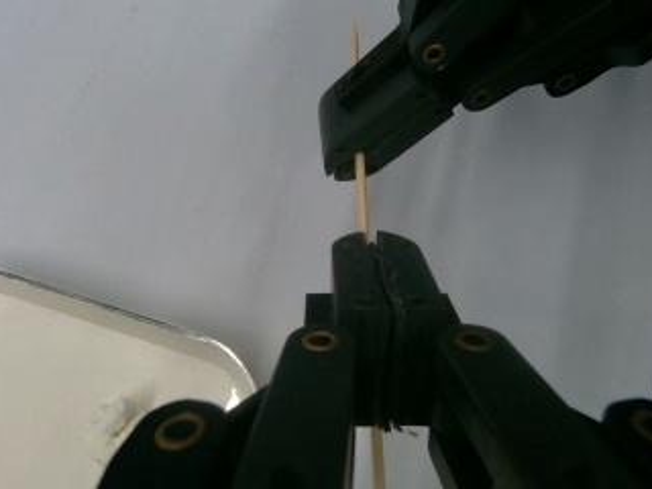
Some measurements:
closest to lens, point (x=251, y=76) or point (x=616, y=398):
Point (x=616, y=398).
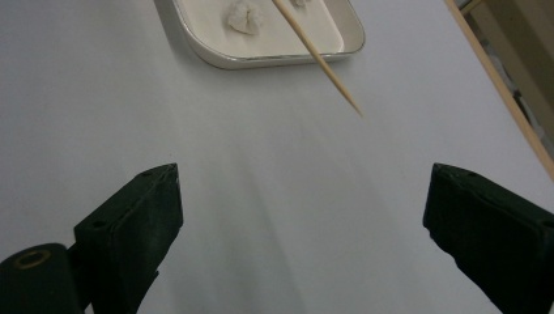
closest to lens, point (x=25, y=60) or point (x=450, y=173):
Point (x=450, y=173).
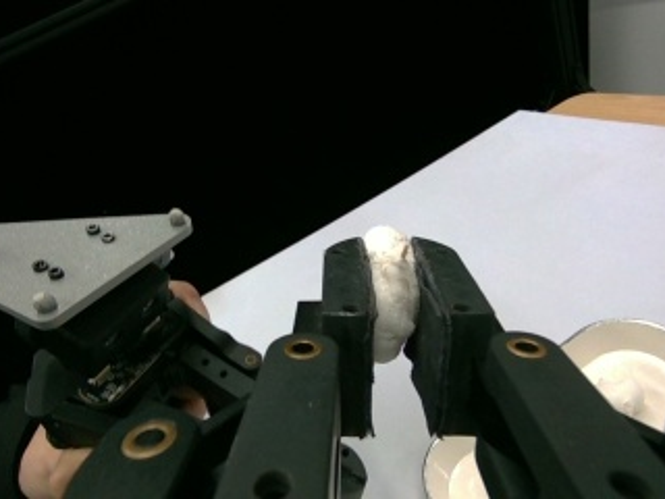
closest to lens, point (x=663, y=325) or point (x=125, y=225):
Point (x=125, y=225).
